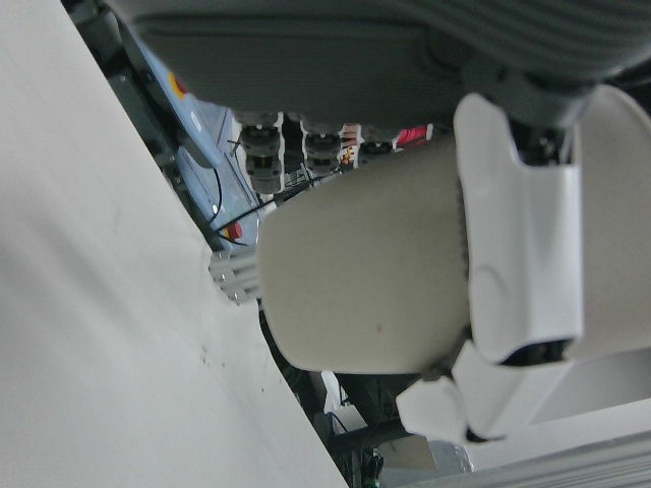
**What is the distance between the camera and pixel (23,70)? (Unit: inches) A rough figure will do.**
13 in

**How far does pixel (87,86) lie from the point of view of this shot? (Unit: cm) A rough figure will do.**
41 cm

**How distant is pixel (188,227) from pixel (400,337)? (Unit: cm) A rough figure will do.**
45 cm

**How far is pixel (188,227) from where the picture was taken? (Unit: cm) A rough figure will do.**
52 cm

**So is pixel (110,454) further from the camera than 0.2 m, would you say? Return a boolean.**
True

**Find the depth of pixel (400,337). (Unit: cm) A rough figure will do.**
10 cm

